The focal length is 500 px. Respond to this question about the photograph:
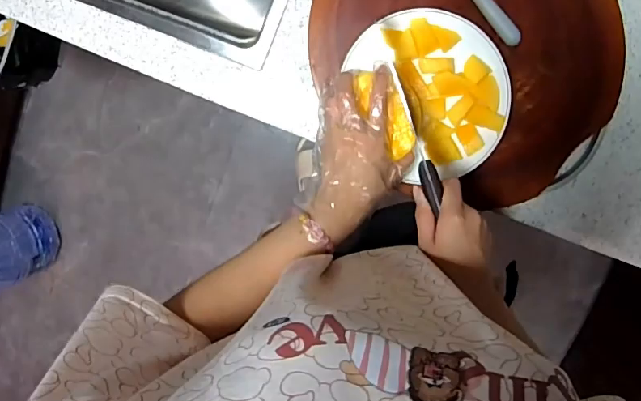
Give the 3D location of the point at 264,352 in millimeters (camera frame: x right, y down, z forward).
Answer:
(-31, 87, 273)

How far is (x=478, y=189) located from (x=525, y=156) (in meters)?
0.071

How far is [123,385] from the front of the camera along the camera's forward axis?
290 mm

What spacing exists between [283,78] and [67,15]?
336 mm

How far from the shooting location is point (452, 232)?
0.455 metres

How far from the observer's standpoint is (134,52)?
615mm

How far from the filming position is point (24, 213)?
1424 millimetres

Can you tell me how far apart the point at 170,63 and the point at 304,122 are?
0.641 feet

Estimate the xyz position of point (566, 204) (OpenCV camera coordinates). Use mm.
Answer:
(331, 17, 617)

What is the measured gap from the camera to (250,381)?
10.05 inches

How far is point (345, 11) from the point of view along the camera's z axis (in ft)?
1.811

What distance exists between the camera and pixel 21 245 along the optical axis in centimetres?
133.0

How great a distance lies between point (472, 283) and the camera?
0.456m

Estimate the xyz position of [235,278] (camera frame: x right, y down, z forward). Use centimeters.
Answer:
(-7.8, 7.4, 46.1)

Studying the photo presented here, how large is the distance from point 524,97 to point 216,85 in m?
0.386

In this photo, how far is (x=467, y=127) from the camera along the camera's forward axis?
0.558 meters
